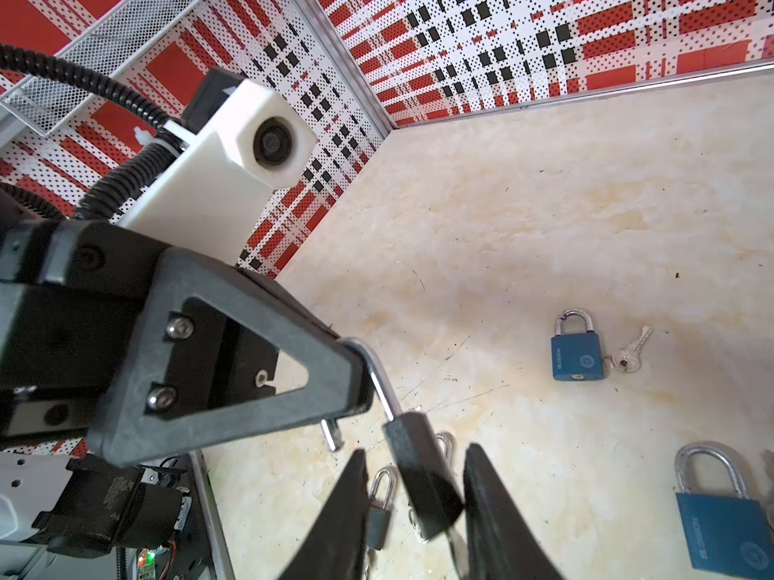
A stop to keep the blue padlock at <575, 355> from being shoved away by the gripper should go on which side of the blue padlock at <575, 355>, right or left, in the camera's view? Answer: right
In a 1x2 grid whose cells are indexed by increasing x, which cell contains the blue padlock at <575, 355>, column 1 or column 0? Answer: column 1
